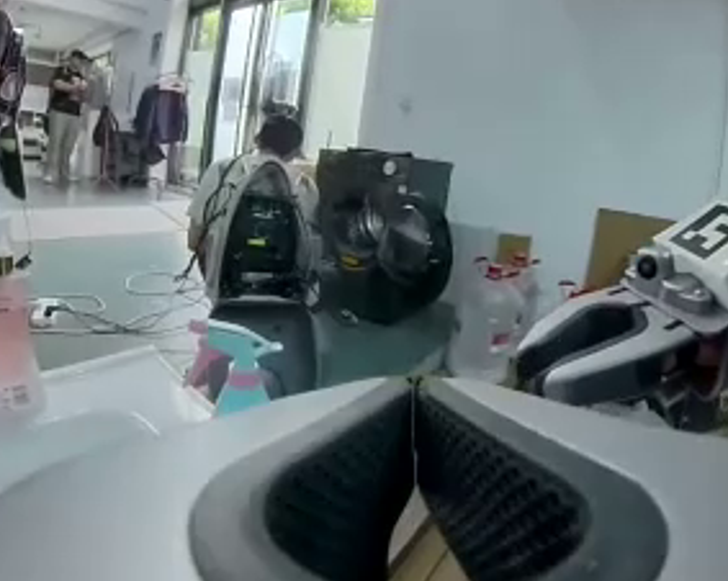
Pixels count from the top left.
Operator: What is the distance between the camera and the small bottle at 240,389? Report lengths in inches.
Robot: 17 inches
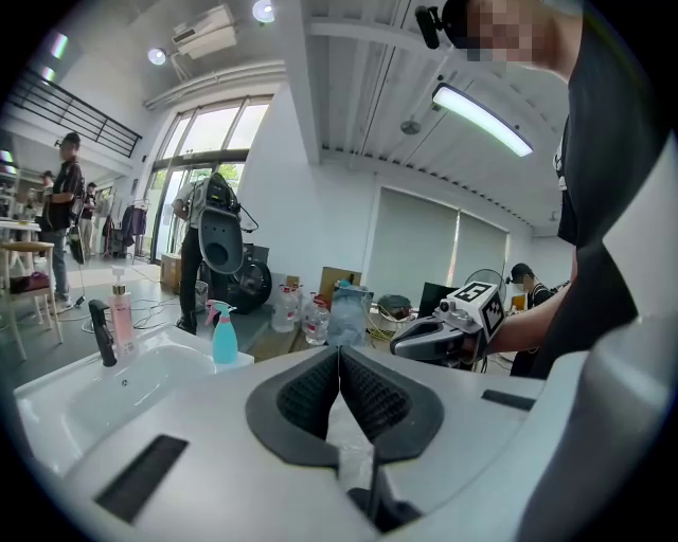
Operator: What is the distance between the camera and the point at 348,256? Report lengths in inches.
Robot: 109 inches
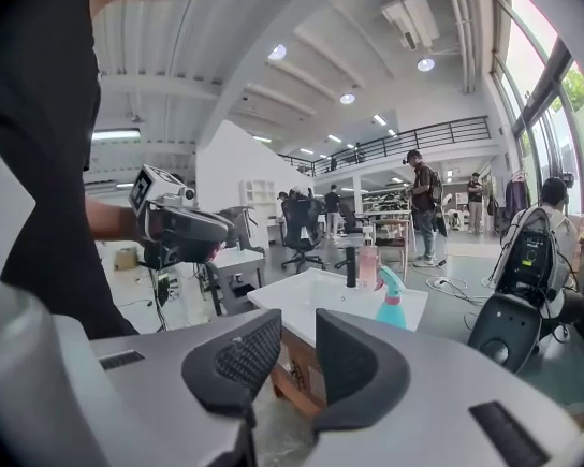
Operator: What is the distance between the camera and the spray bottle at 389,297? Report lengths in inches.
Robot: 12 inches
